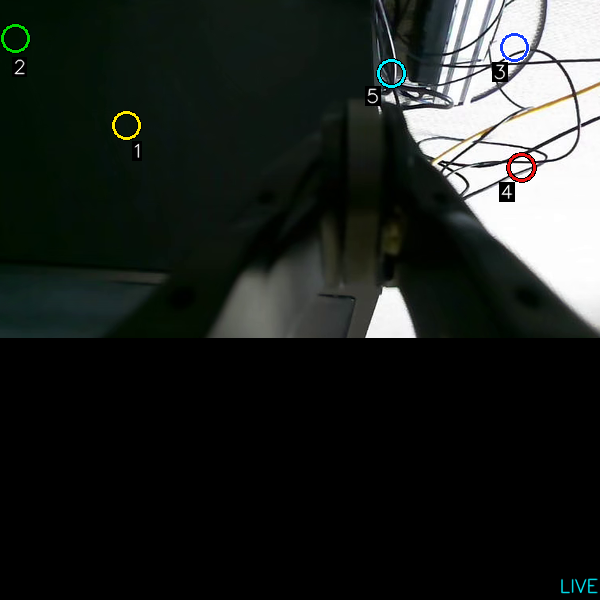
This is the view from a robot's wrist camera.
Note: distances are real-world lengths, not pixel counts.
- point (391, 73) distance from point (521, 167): 31.3 centimetres
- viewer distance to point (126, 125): 39.5 centimetres
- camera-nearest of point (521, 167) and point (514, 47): point (514, 47)
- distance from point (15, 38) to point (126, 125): 17.5 centimetres
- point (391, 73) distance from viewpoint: 65.1 centimetres
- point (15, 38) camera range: 46.4 centimetres
